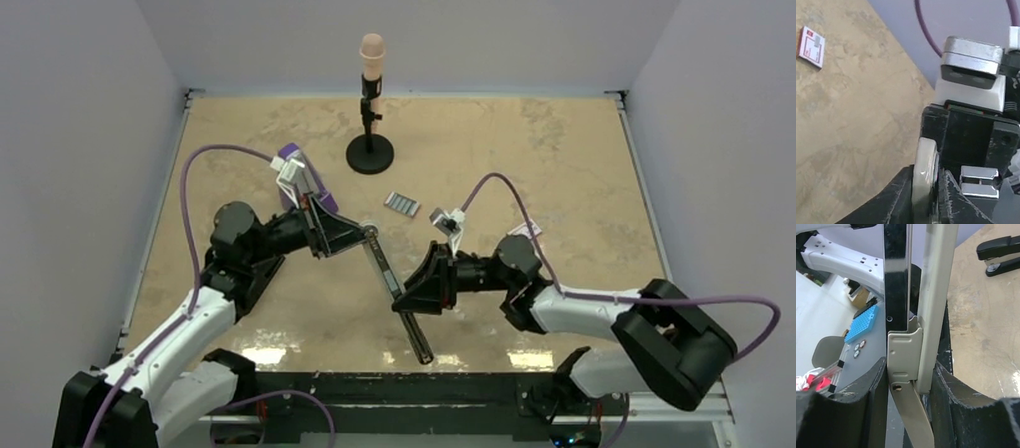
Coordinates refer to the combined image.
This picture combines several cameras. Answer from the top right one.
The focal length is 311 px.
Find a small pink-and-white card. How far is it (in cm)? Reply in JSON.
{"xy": [811, 47], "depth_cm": 48.3}
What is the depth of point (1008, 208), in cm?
81.0
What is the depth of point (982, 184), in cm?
24.7
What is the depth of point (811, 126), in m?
0.427
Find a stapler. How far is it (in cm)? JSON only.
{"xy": [925, 197], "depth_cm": 12.4}
